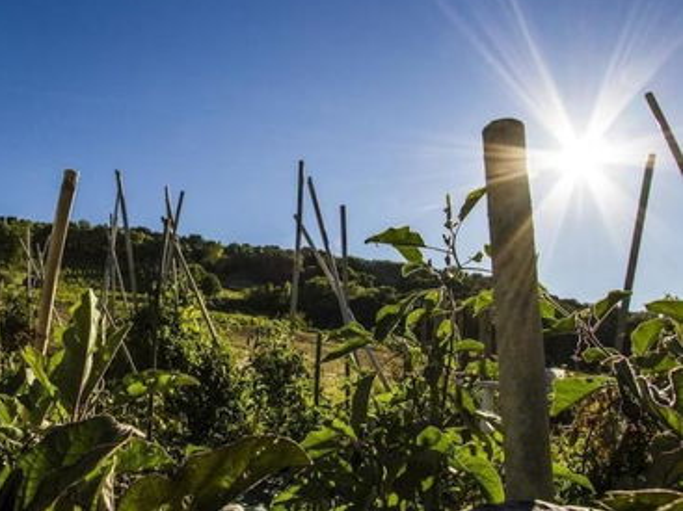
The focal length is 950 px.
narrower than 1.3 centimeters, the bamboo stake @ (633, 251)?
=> No
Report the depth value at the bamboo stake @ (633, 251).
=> 404.1 centimeters
